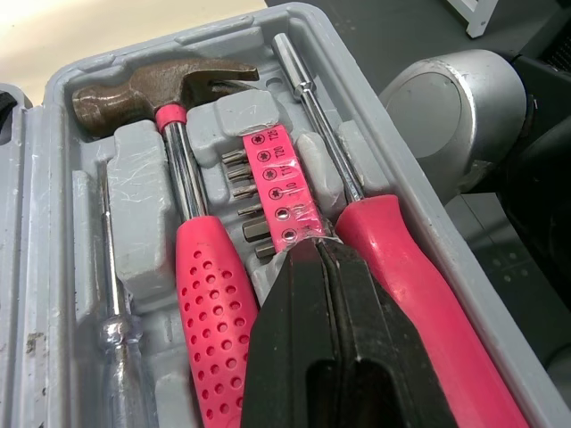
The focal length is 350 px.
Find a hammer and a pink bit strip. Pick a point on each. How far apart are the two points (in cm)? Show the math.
Hammer: at (165, 90), depth ≈ 13.5 cm
Pink bit strip: at (276, 179), depth ≈ 11.5 cm
Offset in the image plane ≈ 5.7 cm
Depth offset = 13.5 − 11.5 = 2.0 cm
Distance = √(offset in the image plane² + depth offset²) = √(5.7² + 2.0²) = 6.0 cm
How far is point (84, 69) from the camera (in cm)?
14.0
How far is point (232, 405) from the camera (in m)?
0.087
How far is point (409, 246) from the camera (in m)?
0.100
